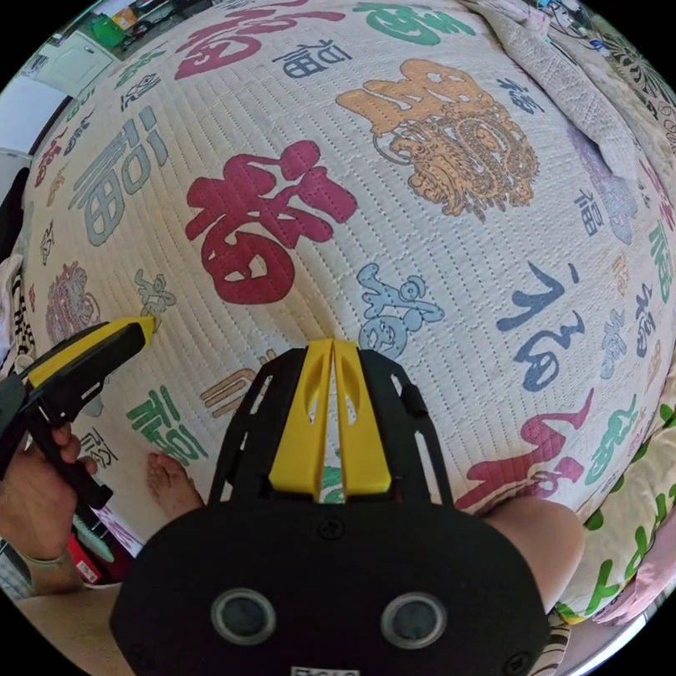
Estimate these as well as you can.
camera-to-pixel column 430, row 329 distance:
160 mm
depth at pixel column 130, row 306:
164 mm
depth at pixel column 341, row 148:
145 mm
